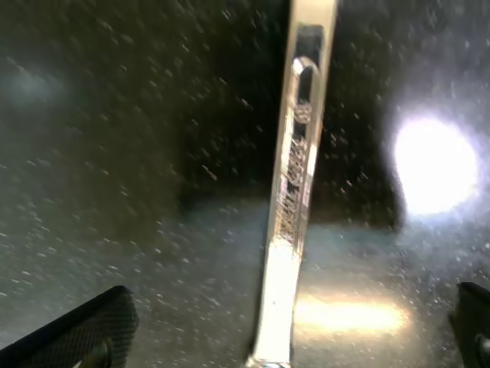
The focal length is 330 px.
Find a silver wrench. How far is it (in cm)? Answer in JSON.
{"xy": [294, 184], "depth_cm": 10.5}
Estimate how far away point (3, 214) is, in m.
0.119
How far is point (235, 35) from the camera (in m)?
0.095
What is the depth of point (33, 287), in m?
0.132
